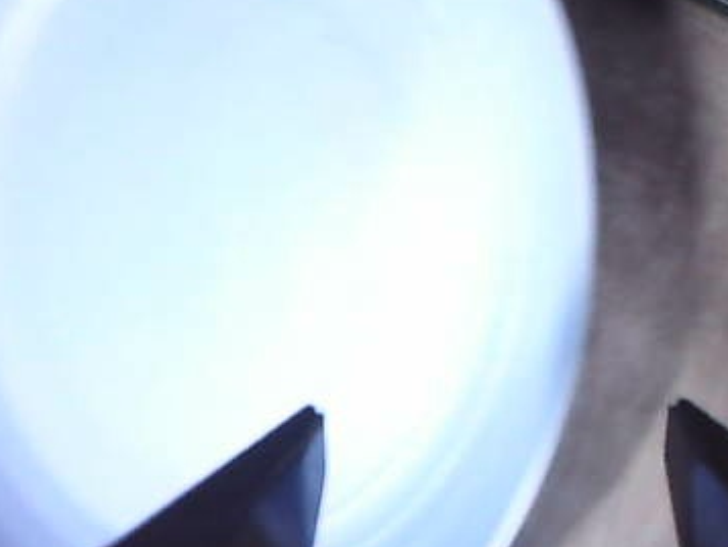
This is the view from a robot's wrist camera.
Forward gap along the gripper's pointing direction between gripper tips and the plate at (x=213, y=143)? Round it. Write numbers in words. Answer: Ten centimetres.
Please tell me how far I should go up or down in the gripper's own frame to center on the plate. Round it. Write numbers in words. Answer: Up: one centimetre.
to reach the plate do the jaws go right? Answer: No.
